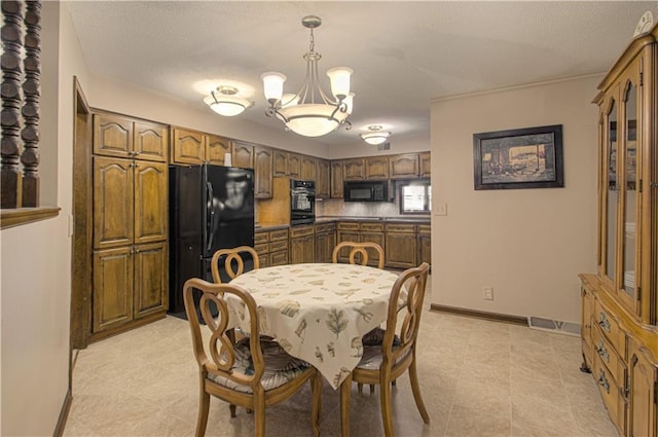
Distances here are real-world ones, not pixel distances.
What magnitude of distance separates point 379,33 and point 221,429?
263cm

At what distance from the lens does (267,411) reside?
79.5 inches

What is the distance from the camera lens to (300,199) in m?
5.54

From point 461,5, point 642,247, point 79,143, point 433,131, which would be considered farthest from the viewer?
point 433,131

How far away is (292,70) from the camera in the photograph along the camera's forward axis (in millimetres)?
2963

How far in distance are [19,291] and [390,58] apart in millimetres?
2677

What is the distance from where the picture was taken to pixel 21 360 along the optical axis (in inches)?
48.3

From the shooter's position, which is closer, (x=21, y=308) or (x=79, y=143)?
(x=21, y=308)

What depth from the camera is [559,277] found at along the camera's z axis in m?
3.27

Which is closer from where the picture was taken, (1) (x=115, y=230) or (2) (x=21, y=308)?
(2) (x=21, y=308)

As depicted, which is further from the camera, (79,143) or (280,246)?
(280,246)

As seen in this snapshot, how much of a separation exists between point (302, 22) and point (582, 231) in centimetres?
305

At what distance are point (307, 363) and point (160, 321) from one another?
8.27 feet

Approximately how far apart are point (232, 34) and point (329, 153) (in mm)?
4542

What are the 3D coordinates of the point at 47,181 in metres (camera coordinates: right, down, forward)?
(-1.46, -0.19, 1.78)

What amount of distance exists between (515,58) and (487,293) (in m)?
2.26

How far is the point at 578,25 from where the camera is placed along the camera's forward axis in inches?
88.5

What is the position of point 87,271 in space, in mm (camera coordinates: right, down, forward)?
(-2058, 456, 2918)

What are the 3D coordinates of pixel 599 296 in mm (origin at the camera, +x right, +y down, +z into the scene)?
(1584, 457, 1999)

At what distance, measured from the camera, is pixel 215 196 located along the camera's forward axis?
361cm

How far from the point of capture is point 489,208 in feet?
11.7

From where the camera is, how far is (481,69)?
2.99 meters

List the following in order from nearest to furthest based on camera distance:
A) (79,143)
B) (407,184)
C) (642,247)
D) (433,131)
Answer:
1. (642,247)
2. (79,143)
3. (433,131)
4. (407,184)
